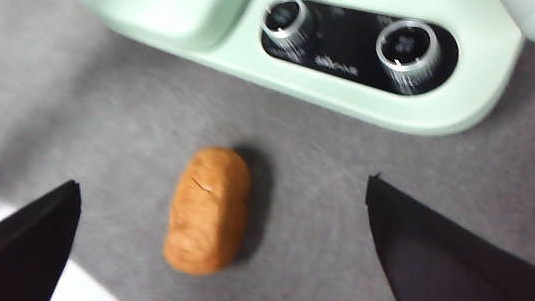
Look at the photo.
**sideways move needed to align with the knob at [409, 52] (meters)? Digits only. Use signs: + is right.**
+0.106

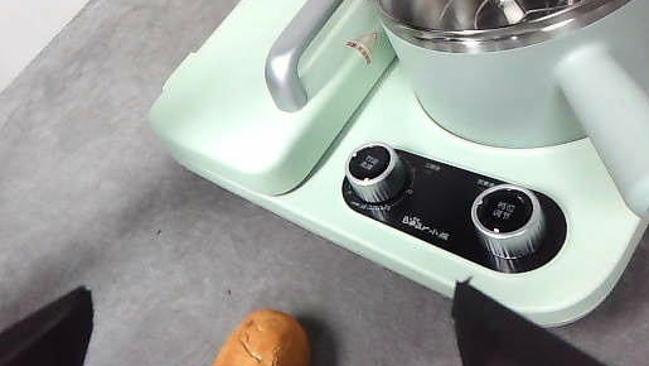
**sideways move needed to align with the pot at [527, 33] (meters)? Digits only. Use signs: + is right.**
+0.115

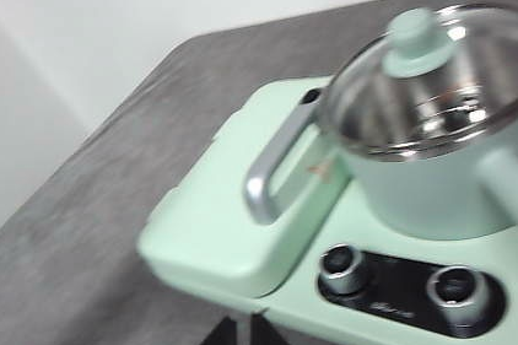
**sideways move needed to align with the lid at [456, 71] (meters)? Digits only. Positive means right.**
+0.139

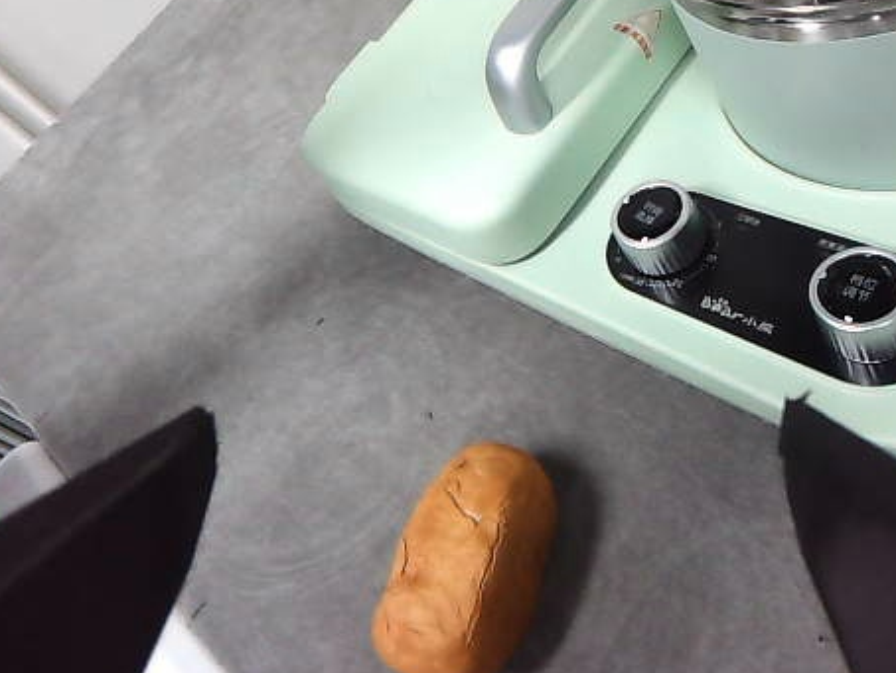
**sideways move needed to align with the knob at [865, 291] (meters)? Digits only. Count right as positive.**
+0.117

